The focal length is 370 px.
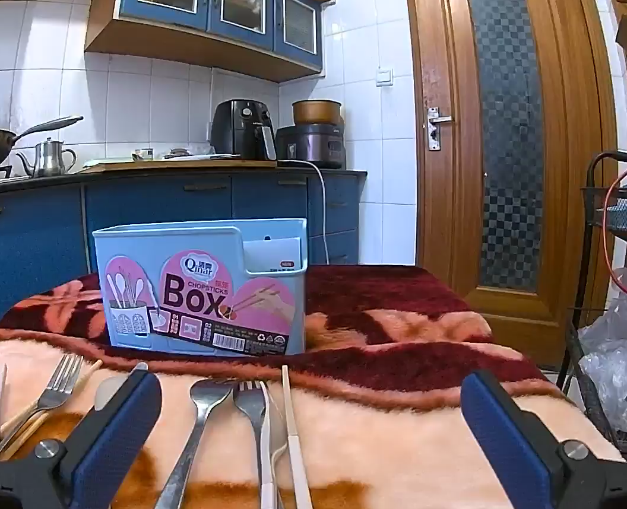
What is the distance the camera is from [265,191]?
3.954 feet

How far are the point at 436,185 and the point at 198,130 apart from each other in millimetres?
1055

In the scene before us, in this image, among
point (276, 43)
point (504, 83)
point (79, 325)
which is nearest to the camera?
point (79, 325)

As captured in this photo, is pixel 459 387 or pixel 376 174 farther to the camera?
pixel 376 174

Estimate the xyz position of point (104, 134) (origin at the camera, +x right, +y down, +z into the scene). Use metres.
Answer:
(-0.790, -0.465, 1.169)

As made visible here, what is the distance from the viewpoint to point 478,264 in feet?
4.511

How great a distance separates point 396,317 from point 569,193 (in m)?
1.215

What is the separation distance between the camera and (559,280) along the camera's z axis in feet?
3.919

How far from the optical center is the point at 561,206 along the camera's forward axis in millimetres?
1153

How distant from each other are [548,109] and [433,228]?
697 mm

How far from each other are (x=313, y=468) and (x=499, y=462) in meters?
0.111

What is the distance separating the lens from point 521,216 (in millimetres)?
1254

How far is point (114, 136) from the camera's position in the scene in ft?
3.950

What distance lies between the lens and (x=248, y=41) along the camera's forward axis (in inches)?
50.52

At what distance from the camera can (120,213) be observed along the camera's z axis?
2.646ft

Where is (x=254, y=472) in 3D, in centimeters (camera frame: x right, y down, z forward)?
(-2.9, 10.8, 15.6)

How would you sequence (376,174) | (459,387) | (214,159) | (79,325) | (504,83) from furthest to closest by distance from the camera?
(376,174) > (504,83) > (214,159) > (79,325) > (459,387)

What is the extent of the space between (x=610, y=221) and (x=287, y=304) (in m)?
0.377

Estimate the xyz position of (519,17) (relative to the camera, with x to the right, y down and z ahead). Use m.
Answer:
(0.838, -0.975, 1.072)

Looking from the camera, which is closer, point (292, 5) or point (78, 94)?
point (78, 94)

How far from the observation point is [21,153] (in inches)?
35.13

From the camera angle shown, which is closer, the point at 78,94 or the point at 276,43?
the point at 78,94

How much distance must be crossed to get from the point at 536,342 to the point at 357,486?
1.451m
